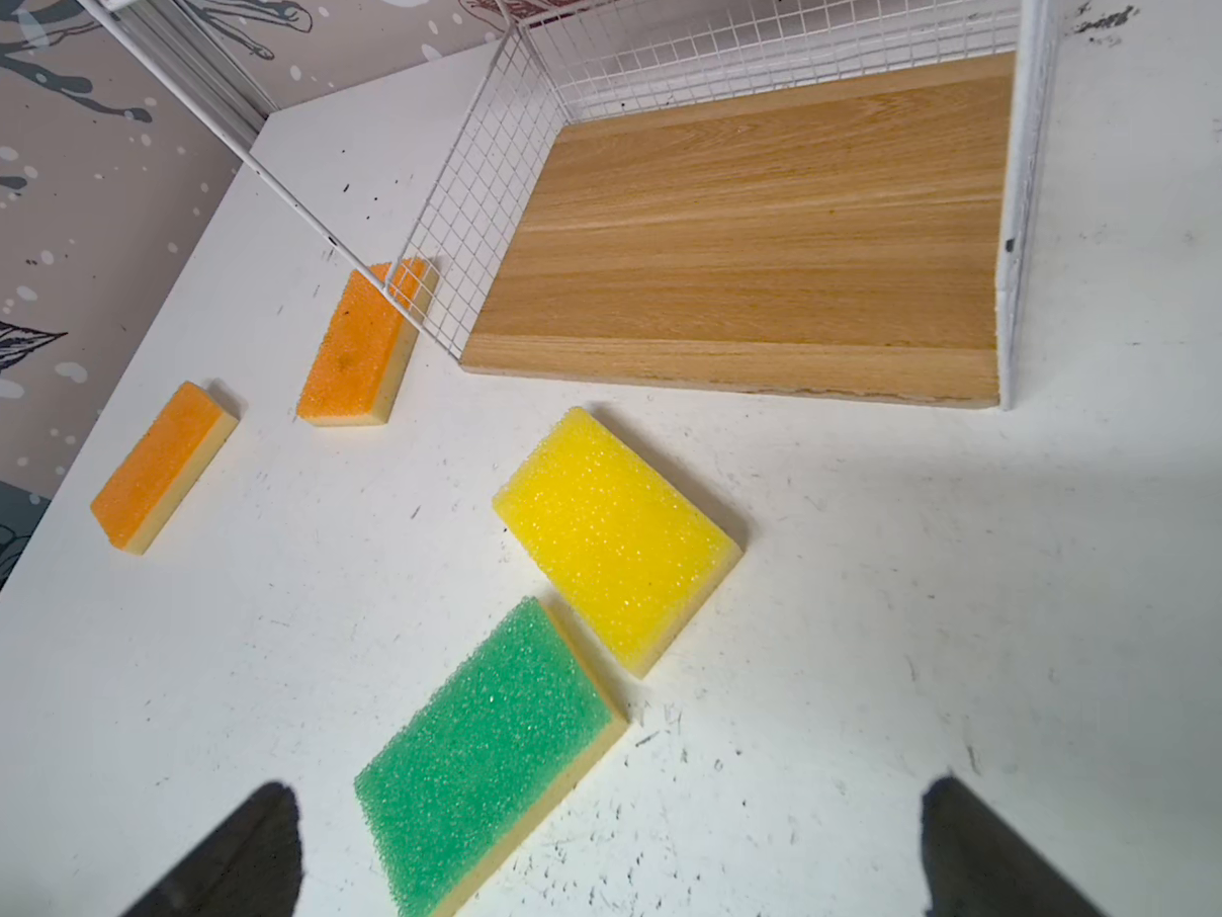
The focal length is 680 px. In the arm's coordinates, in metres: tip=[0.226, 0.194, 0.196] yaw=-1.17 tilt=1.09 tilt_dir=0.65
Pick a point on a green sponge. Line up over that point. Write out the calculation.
Green sponge: at (492, 750)
Spot straight below the gripper: (832, 858)
Error right in the picture ≈ -0.131 m
Error up in the picture ≈ 0.038 m
Picture right, in the arm's axes = (cos(yaw), sin(yaw)) = (cos(-1.17), sin(-1.17)) = (0.390, -0.921)
Picture up, in the arm's axes = (-sin(yaw), cos(yaw)) = (0.921, 0.390)
Move = error right · picture right + error up · picture up = -0.131 · (0.390, -0.921) + 0.038 · (0.921, 0.390) = (-0.016, 0.135) m
Goal = tip + move = (0.226, 0.194) + (-0.016, 0.135) = (0.210, 0.329) m
Distance to move = √((-0.016)² + 0.135²) = 0.136 m
Lined up to begin with (within 0.02 m)? 0.136 ≥ 0.02, so no
